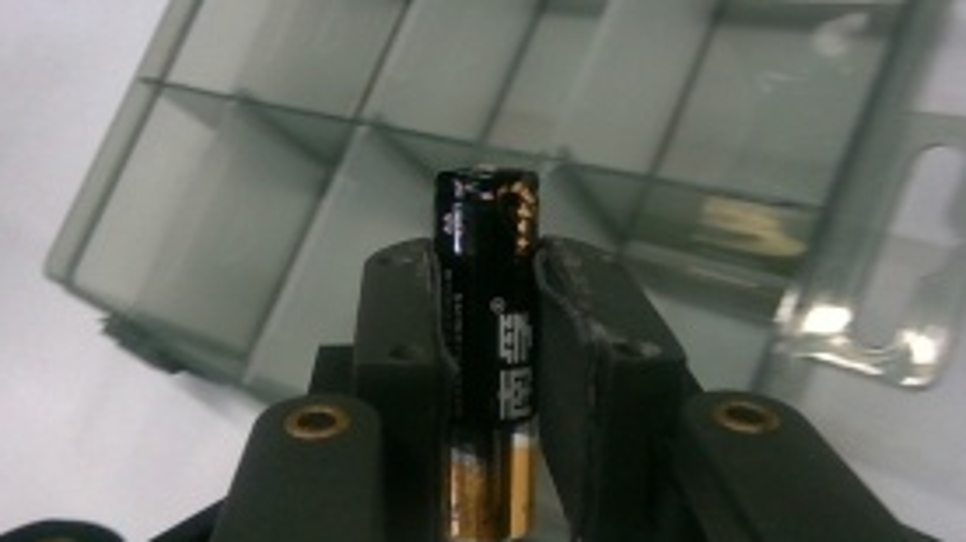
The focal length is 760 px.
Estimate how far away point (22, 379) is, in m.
0.29
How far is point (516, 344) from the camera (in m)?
0.09
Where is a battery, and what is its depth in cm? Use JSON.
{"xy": [484, 194], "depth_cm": 8.6}
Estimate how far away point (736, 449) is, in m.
0.07
